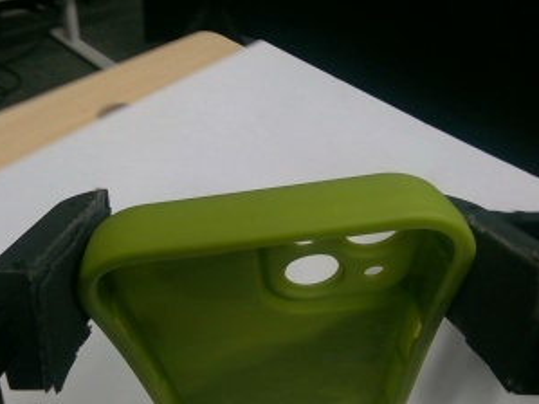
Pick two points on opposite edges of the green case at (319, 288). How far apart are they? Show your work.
Actual span ≈ 7.5 cm
Edges: (80, 288), (456, 288)
Apparent span = 456 - 80 = 376 px
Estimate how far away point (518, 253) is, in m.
0.067
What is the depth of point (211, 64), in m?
0.539
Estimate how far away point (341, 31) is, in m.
1.117
